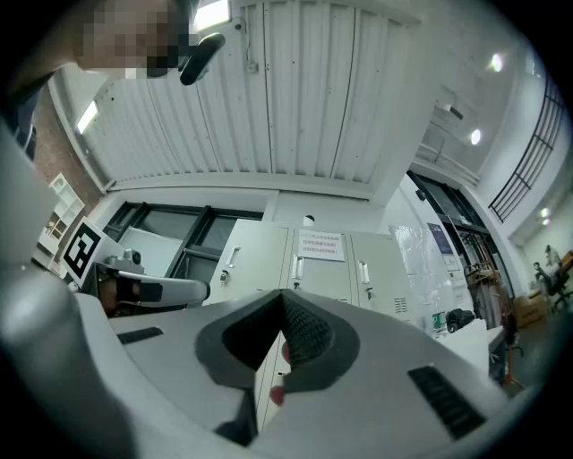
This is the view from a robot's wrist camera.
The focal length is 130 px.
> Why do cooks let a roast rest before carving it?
Resting helps the meat hold on to its juices, so less runs out when it is cut.
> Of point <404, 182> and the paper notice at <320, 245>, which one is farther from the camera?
The more distant is point <404, 182>.
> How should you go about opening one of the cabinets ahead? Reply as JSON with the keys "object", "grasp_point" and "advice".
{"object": "metal cabinet", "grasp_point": "the handle on the door", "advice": "Grip the handle firmly but gently, check whether it is locked, and pull the door slowly without forcing it."}
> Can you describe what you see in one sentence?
I see my gripper's jaws in front of pale metal cabinets in a bright room with a ribbed white ceiling, dark-framed windows and a person partly in view at the top left.
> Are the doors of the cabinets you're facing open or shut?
The cabinet doors are shut.
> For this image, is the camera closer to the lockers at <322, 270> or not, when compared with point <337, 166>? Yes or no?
Yes.
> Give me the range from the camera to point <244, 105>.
Looks like 103.2 cm.
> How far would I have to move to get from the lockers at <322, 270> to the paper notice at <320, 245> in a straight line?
That's roughly 12.3 cm.
